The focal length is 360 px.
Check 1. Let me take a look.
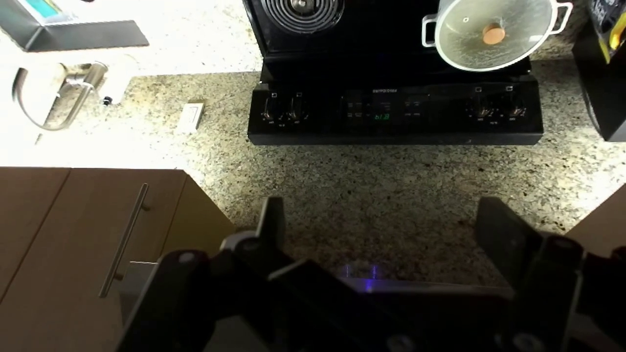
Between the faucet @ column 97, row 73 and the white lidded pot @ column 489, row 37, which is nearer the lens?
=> the white lidded pot
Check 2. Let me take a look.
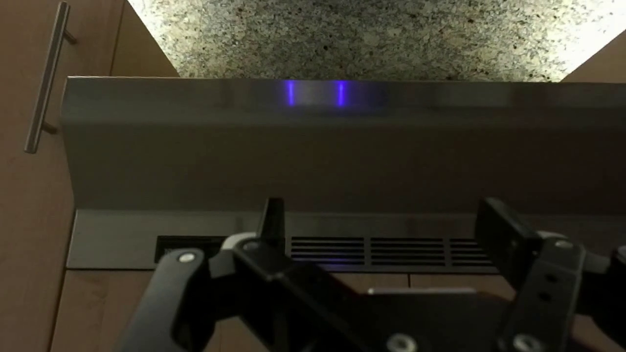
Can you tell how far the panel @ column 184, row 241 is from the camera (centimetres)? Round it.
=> roughly 41 centimetres
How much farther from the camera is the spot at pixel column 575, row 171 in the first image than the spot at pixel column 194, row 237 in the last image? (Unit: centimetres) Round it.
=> 49 centimetres
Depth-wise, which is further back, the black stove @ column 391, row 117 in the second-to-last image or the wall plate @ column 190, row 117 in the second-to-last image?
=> the wall plate
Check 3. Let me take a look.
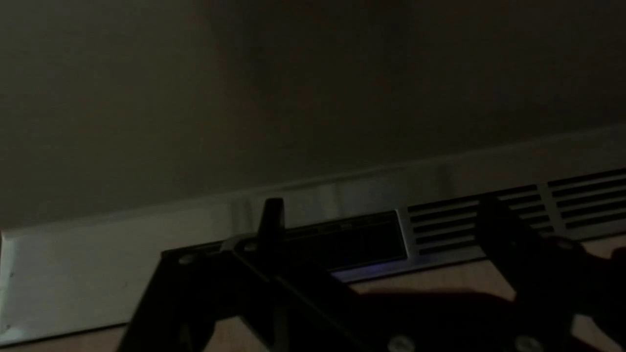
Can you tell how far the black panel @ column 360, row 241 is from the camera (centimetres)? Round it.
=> roughly 22 centimetres
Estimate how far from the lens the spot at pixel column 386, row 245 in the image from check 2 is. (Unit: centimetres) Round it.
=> roughly 40 centimetres
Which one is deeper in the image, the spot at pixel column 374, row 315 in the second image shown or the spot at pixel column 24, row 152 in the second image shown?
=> the spot at pixel column 24, row 152 in the second image shown
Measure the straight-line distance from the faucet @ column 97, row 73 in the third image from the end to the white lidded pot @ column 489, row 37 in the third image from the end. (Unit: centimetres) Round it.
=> roughly 124 centimetres
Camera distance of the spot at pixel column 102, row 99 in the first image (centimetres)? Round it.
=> roughly 114 centimetres
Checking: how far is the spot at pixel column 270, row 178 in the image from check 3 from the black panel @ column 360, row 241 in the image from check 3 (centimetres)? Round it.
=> roughly 7 centimetres
